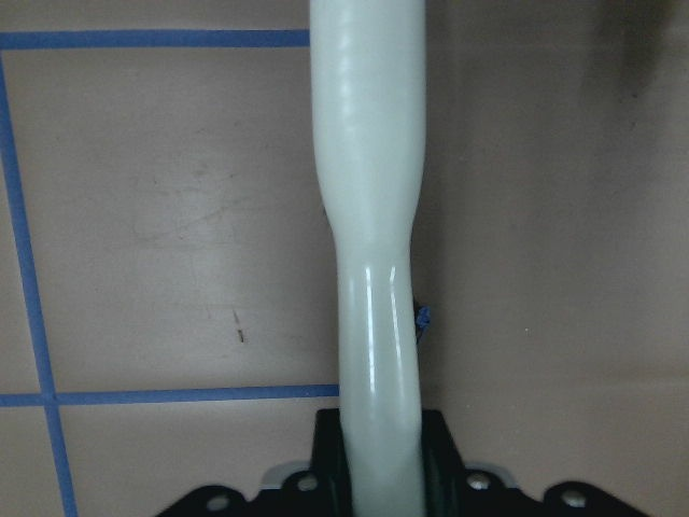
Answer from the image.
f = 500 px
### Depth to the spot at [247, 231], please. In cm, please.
33.5 centimetres.

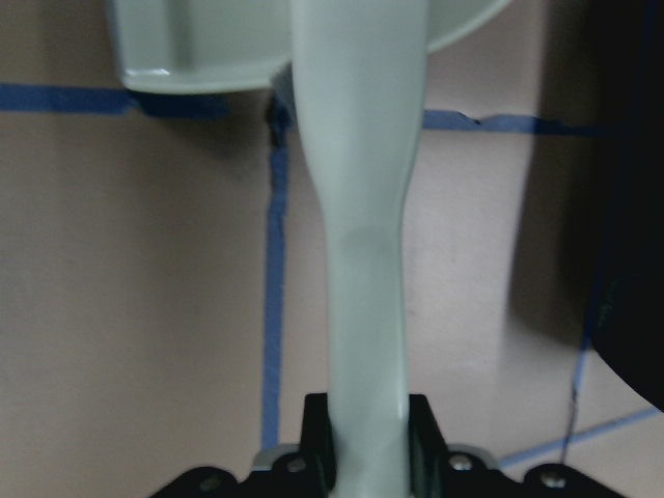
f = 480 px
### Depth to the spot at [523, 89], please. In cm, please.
29.0 centimetres.

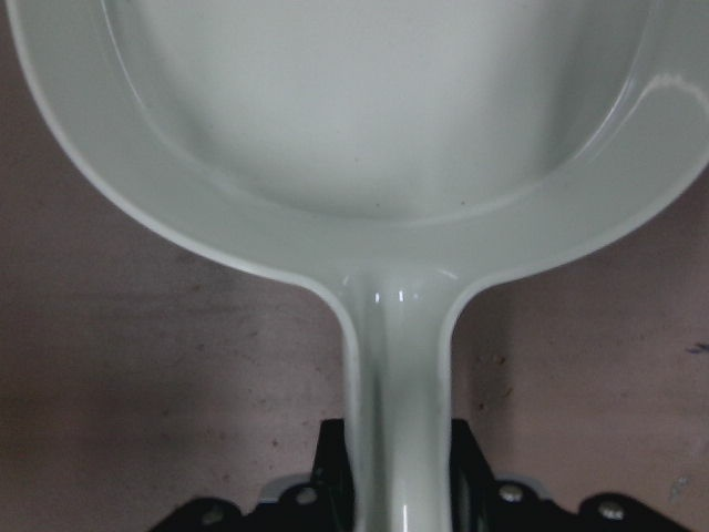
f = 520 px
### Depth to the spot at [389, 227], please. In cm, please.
20.2 centimetres.

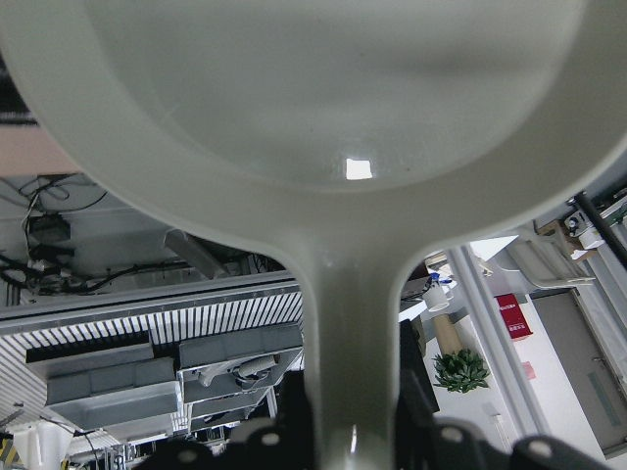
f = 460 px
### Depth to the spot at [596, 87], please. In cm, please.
16.8 centimetres.

